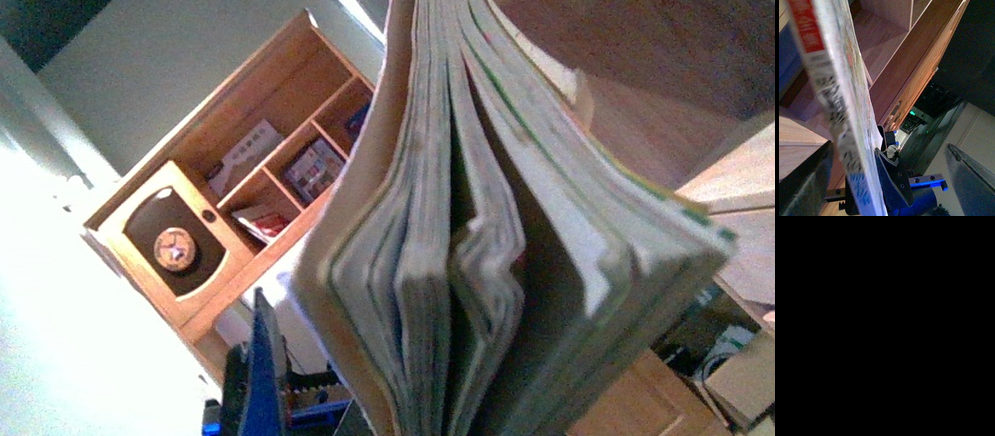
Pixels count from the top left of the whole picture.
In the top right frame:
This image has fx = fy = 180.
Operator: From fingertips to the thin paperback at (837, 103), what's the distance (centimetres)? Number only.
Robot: 4.4
